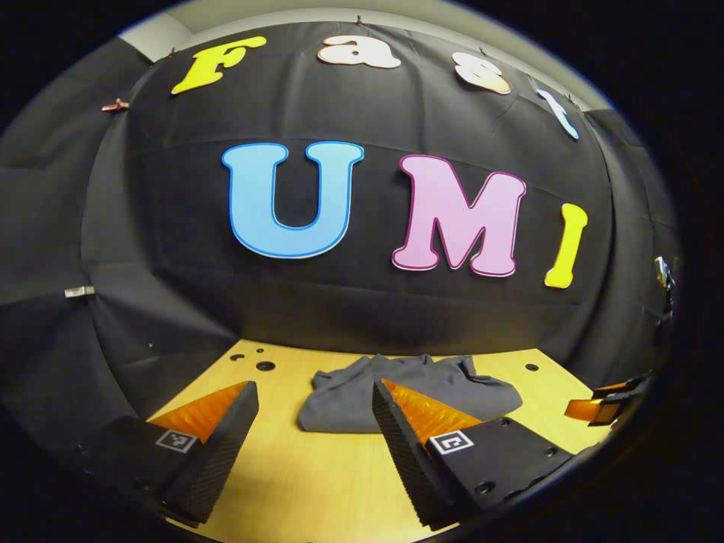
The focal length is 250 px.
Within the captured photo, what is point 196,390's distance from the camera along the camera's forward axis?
1.241ft

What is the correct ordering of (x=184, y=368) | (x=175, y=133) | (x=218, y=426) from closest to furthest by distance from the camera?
1. (x=218, y=426)
2. (x=175, y=133)
3. (x=184, y=368)

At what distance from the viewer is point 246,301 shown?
1.991 ft

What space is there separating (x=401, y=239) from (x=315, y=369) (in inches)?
17.03

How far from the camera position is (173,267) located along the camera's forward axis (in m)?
0.54

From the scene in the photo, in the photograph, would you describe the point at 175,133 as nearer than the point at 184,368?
Yes

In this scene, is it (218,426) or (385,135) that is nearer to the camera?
(218,426)

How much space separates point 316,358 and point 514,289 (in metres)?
0.63

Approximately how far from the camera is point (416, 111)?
18.59 inches

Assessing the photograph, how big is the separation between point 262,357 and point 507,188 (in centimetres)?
85.1

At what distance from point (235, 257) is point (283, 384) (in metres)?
0.38

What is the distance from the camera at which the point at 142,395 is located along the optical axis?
1.387ft

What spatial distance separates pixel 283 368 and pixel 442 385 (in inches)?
16.80

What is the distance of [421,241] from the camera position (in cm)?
56.7

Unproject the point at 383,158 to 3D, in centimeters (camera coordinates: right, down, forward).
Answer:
(6.1, -29.5, 50.5)

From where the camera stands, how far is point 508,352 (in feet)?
2.38

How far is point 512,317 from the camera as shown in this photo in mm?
660

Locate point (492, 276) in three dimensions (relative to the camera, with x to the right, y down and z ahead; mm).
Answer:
(369, 13, 606)

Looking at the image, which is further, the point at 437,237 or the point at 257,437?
the point at 437,237

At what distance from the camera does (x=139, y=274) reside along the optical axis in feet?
1.59

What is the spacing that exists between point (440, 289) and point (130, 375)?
970 millimetres

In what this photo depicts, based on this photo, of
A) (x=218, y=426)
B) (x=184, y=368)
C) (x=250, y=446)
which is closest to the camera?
(x=218, y=426)

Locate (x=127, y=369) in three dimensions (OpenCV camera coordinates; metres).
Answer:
(-0.687, 0.344, 0.407)
